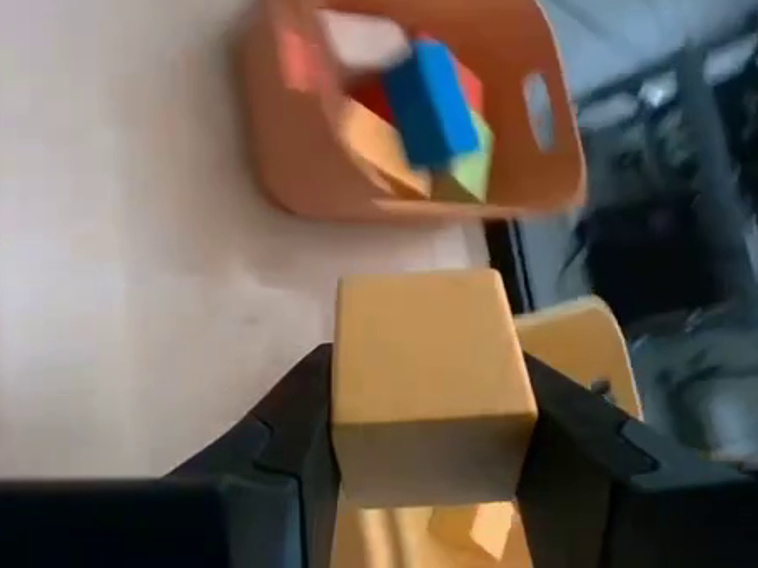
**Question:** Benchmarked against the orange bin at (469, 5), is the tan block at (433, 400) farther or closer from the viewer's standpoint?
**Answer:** closer

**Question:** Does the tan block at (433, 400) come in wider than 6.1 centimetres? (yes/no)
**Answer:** no

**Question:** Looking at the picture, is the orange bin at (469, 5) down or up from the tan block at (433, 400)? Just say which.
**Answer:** up

